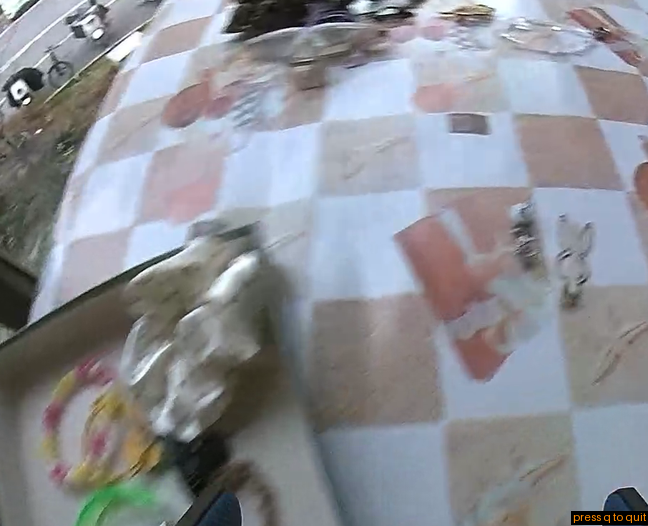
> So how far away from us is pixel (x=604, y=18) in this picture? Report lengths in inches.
about 13 inches
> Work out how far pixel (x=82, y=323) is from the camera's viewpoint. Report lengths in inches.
about 9 inches
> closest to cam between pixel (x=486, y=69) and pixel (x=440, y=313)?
pixel (x=440, y=313)
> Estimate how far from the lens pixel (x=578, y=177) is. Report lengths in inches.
about 9 inches
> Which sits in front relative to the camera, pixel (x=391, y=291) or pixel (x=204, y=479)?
pixel (x=204, y=479)
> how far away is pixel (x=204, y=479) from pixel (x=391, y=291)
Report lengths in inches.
about 5 inches
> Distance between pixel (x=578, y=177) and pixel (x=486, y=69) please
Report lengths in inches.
about 5 inches
